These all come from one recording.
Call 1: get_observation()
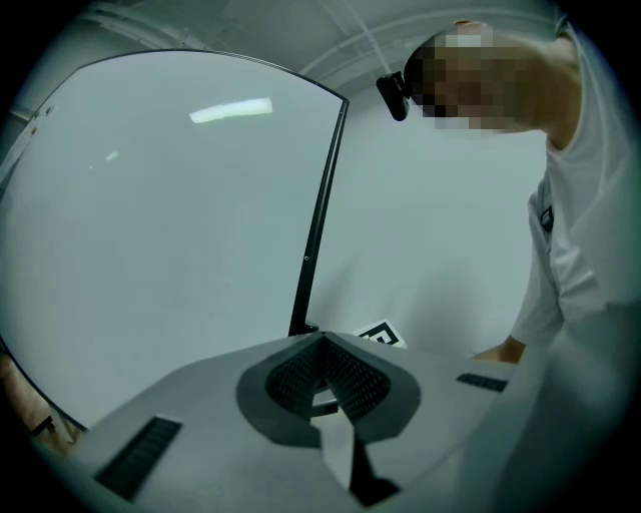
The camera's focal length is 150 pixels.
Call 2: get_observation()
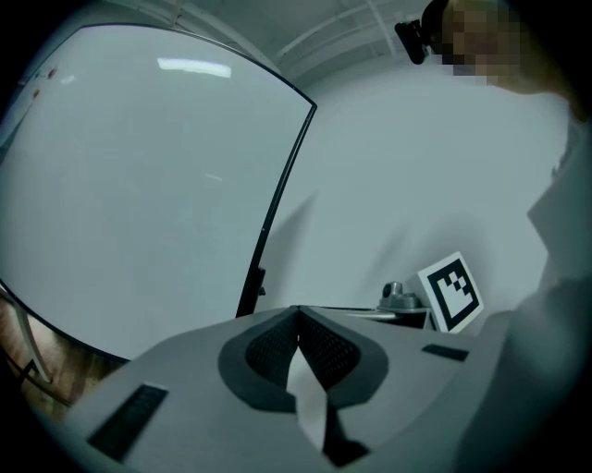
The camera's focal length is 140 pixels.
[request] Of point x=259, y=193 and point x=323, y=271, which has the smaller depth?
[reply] Point x=259, y=193.
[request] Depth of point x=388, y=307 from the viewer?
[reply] Approx. 146 mm.
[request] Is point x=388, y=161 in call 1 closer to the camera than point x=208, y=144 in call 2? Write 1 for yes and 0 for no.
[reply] 0
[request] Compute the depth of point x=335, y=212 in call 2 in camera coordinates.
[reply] Approx. 578 mm.
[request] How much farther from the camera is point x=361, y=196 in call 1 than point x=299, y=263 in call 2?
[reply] 133 mm.
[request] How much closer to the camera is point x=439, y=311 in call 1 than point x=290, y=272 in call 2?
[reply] 196 mm.
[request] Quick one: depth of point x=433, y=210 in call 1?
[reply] Approx. 524 mm.
